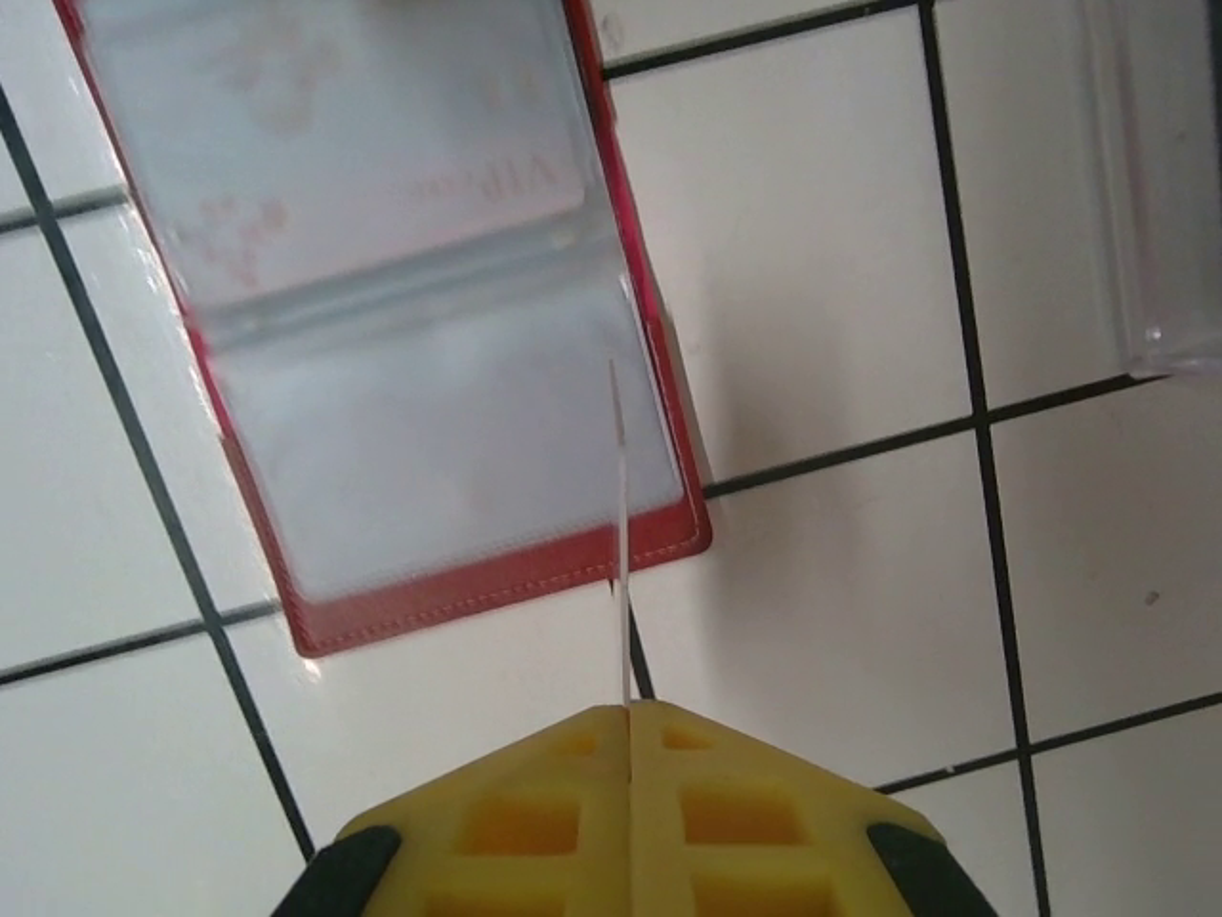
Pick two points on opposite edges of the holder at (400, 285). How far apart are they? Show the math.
Actual span ≈ 10.3 cm
Edge pixels: (188, 329), (634, 207)
Apparent span = √((634 - 188)² + (329 - 207)²) = 462 px
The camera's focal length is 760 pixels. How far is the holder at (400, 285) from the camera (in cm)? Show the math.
Depth = focal length × actual span / apparent span = 760 × 10.3 / 462 = 16.9 cm
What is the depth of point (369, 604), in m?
0.18
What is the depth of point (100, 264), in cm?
16.7
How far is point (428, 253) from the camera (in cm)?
16.5
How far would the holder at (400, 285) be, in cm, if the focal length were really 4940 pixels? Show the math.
Depth = focal length × actual span / apparent span = 4940 × 10.3 / 462 = 110.1 cm
